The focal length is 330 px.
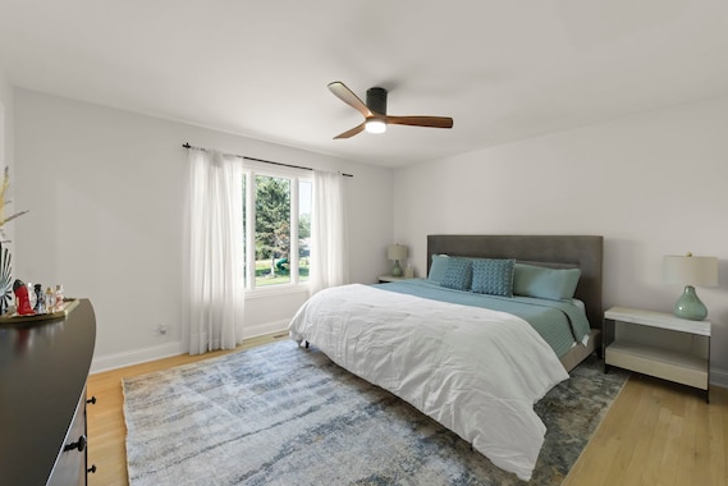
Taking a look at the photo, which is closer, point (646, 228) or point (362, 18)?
point (362, 18)

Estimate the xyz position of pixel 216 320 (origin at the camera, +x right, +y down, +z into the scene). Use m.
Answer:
(-1.62, 0.85, 3.61)

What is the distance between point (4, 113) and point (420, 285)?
3972mm

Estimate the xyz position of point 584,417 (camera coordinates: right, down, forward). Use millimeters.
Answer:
(1527, 1214, 2393)

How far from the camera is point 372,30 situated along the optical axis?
191cm

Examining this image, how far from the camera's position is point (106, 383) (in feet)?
9.13

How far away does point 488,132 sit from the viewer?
377 centimetres

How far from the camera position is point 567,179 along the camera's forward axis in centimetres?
375

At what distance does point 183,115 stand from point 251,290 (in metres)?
2.09

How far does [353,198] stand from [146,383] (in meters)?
3.43

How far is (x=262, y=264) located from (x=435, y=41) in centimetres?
318

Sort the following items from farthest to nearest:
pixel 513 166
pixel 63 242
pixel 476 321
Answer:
pixel 513 166
pixel 63 242
pixel 476 321

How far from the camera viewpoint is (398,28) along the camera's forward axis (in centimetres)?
190

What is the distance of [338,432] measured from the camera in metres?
2.15

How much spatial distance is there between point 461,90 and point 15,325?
118 inches

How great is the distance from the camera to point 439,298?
326 cm

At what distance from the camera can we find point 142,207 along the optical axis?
3.20 metres

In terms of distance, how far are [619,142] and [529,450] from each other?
3.12m

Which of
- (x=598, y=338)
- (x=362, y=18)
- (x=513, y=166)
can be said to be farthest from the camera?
(x=513, y=166)

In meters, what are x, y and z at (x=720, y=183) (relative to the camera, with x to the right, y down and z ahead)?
(3.01, -0.51, 2.90)

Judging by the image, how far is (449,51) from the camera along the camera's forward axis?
215 centimetres

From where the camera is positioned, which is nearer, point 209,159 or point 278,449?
point 278,449

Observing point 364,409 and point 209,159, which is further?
point 209,159
